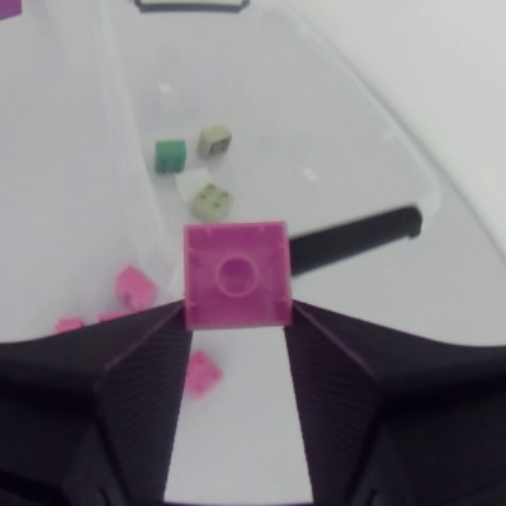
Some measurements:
I need the width of the held red brick. In centimeters, please. Tell me briefly.
=> Around 3.0 centimeters across.
